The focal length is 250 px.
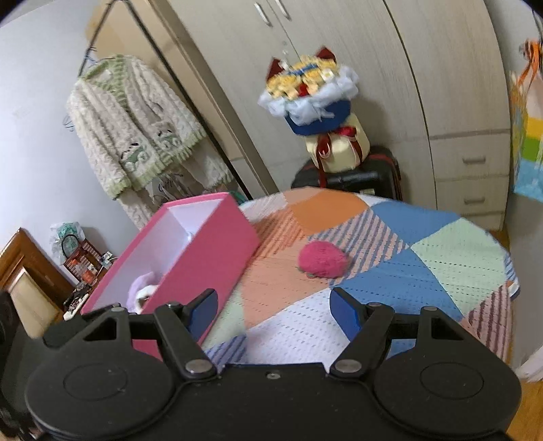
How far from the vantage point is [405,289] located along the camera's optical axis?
25.7 cm

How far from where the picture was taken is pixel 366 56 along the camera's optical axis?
0.616 metres

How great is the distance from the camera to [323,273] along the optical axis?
0.297 meters

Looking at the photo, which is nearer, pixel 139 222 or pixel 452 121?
pixel 452 121

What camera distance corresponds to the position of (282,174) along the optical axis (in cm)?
111.4

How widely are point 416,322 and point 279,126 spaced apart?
986 mm

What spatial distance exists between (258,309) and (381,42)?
0.822m

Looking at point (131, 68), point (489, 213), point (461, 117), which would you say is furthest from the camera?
point (131, 68)

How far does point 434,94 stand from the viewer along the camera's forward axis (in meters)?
0.605

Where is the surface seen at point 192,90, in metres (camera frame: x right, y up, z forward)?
(-0.391, 0.720, 1.061)

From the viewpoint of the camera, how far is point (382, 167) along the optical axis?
2.311 feet

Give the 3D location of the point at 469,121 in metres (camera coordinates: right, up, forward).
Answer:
(0.675, 0.393, 0.598)

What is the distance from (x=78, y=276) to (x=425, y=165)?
6.098 feet

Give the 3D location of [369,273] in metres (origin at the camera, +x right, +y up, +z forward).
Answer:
(0.121, -0.046, 0.297)

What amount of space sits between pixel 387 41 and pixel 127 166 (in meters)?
1.104

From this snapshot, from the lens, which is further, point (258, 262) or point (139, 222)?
point (139, 222)

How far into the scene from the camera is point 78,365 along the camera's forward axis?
4.3 centimetres

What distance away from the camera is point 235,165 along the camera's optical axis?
4.390 feet

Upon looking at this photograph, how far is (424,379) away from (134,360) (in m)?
0.071

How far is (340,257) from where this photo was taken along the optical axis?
0.973 ft

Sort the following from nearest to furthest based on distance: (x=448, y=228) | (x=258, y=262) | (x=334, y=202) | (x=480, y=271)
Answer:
(x=480, y=271) < (x=448, y=228) < (x=258, y=262) < (x=334, y=202)

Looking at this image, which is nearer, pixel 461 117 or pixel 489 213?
pixel 461 117

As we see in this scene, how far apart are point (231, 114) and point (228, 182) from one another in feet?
1.276
